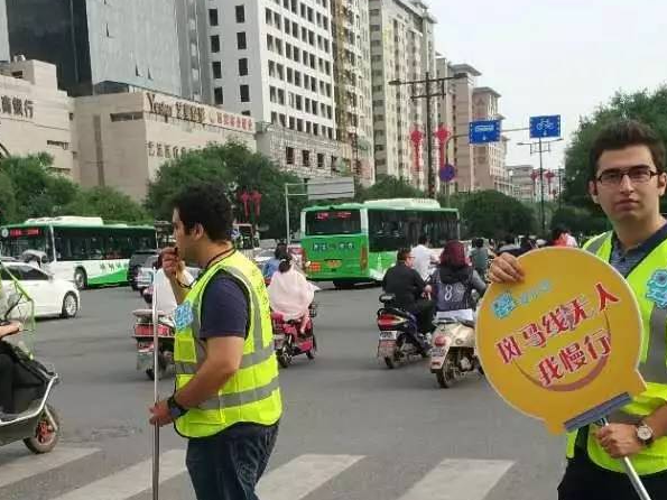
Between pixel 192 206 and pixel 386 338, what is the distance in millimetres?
9655

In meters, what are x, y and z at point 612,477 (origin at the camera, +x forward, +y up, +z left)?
(3.15, -0.66, -0.82)

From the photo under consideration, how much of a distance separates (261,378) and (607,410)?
1.58 meters

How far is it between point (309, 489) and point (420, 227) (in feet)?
102

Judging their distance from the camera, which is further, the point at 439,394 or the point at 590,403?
the point at 439,394

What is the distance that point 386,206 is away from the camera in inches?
1411

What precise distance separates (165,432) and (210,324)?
573 centimetres

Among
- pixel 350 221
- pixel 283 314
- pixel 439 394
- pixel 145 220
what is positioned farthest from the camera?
pixel 145 220

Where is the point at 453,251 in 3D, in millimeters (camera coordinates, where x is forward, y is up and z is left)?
(12314, -28, -1346)

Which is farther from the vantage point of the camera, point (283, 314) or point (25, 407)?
point (283, 314)

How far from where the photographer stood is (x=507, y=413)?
9.81 m

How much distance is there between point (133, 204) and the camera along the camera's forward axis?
7156 cm

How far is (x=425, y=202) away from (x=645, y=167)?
36.1 metres

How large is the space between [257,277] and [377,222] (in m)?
31.0

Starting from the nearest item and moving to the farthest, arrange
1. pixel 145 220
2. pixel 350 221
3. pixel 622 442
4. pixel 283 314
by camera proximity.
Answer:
pixel 622 442 → pixel 283 314 → pixel 350 221 → pixel 145 220

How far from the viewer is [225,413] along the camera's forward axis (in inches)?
162

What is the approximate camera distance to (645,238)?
10.5ft

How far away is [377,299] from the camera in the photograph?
28721 mm

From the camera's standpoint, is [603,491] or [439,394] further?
[439,394]

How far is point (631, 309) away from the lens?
9.92ft

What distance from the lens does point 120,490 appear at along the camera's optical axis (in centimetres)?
711

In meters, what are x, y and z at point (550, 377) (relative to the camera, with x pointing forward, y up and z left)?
(3.21, -0.38, -0.64)

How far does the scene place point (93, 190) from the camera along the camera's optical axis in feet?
233
